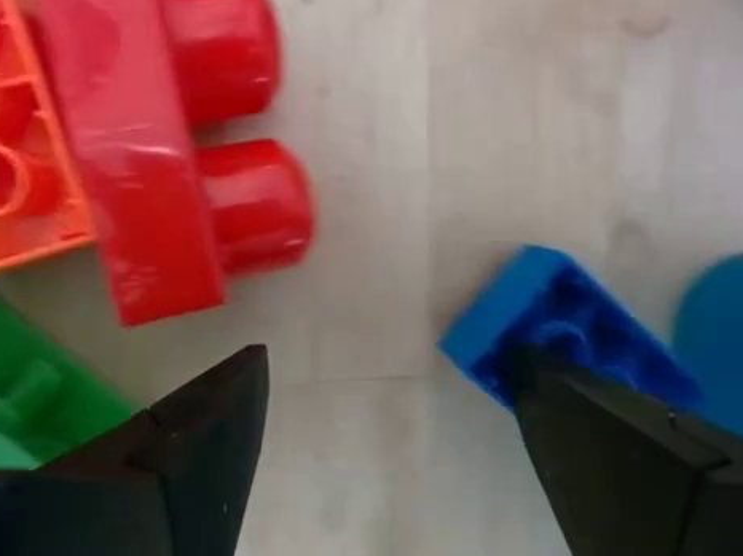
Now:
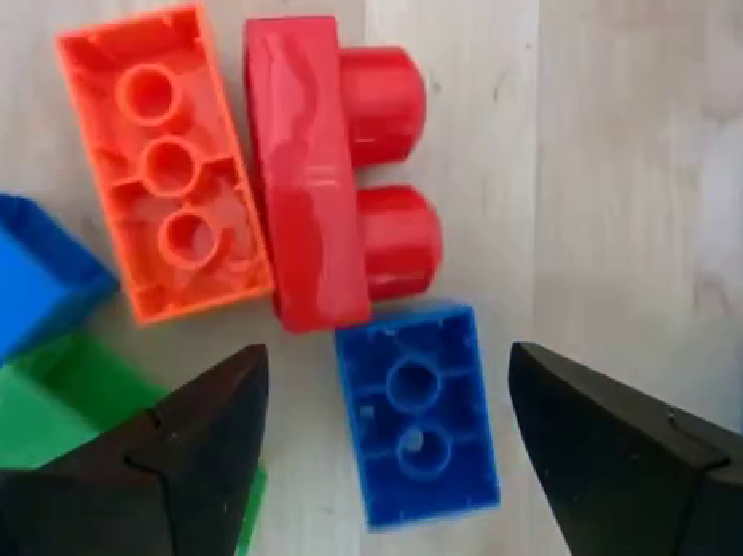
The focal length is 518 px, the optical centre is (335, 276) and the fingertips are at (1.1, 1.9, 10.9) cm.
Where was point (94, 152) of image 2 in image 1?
out of view
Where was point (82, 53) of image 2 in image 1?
out of view
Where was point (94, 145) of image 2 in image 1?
out of view
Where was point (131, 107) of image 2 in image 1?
out of view
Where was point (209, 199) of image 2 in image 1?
[14, 130]
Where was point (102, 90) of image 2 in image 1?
out of view
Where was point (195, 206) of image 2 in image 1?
out of view
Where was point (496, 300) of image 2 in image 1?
[388, 251]
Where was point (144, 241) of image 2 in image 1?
out of view
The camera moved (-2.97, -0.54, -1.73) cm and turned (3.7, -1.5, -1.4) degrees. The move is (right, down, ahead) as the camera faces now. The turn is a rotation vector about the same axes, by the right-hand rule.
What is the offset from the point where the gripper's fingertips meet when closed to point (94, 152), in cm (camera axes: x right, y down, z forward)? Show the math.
In image 1: out of view, so can't triangulate
Estimated depth: about 11.0 cm
Right of the camera = (x - centre x) * depth / focal length = (94 - 335) * 11.0 / 518 = -5.1 cm
Down from the camera = (y - centre y) * depth / focal length = (152 - 276) * 11.0 / 518 = -2.6 cm
Offset = (right, down, depth) - fingertips = (-5.1, -2.6, 11.0) - (1.1, 1.9, 10.9) = (-6.2, -4.5, 0.1) cm
Between the fingers? no
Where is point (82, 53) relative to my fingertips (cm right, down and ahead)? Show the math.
In image 1: out of view, so can't triangulate
Estimated depth: about 11.2 cm
Right of the camera = (x - centre x) * depth / focal length = (82 - 335) * 11.2 / 518 = -5.5 cm
Down from the camera = (y - centre y) * depth / focal length = (53 - 276) * 11.2 / 518 = -4.8 cm
Offset = (right, down, depth) - fingertips = (-5.5, -4.8, 11.2) - (1.1, 1.9, 10.9) = (-6.6, -6.7, 0.3) cm
Between the fingers? no
